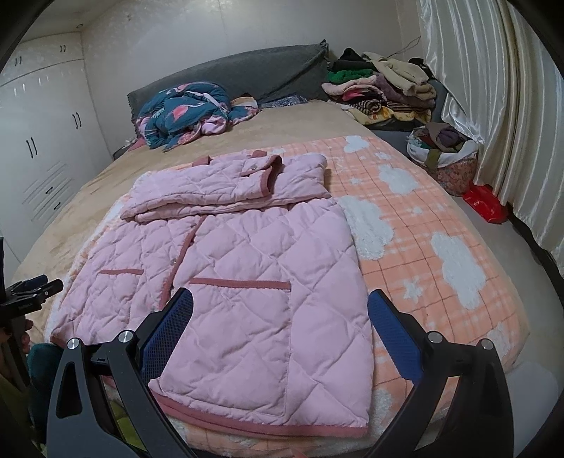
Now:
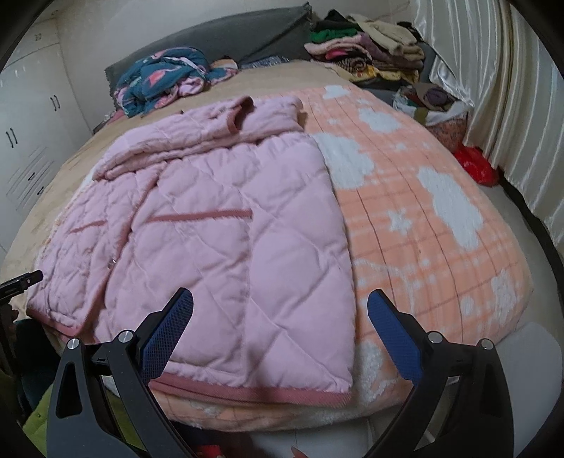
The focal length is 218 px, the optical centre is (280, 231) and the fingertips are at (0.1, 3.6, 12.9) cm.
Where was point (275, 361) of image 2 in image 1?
[312, 406]
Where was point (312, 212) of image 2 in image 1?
[342, 288]
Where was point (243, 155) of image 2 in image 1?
[277, 221]
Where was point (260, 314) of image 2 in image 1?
[301, 372]
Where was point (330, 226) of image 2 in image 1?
[357, 301]
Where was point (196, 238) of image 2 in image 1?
[241, 304]
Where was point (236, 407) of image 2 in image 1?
[270, 440]
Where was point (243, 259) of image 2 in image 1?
[285, 327]
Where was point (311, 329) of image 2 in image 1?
[341, 383]
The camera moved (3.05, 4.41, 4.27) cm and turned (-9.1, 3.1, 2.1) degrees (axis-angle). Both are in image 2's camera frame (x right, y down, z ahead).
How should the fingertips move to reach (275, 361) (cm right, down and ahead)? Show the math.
In image 1: (312, 406)
Lens distortion: too large to triangulate
Depth: about 13.9 cm
Right of the camera: about -0.4 cm
Down from the camera: about 9.5 cm
From the fingertips = (right, down, depth) - fingertips = (-0.4, 9.5, 13.9) - (0.1, 3.6, 12.9) = (-0.5, 5.9, 1.0) cm
Between the fingers? no
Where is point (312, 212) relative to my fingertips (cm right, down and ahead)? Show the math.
In image 1: (342, 288)
Lens distortion: too large to triangulate
Depth: about 21.2 cm
Right of the camera = (x - centre x) * depth / focal length = (312 - 280) * 21.2 / 218 = 3.1 cm
Down from the camera = (y - centre y) * depth / focal length = (212 - 231) * 21.2 / 218 = -1.8 cm
From the fingertips = (right, down, depth) - fingertips = (3.1, -1.8, 21.2) - (0.1, 3.6, 12.9) = (3.0, -5.4, 8.3) cm
Between the fingers? no
